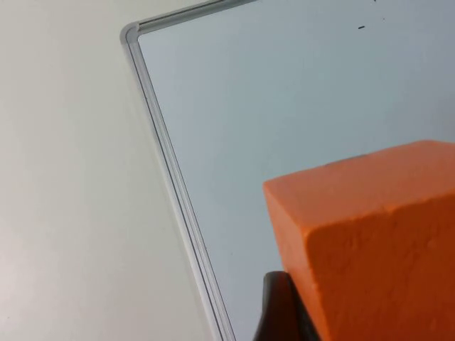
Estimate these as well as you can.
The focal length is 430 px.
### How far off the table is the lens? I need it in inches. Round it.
15

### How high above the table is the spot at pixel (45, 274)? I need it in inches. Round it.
0

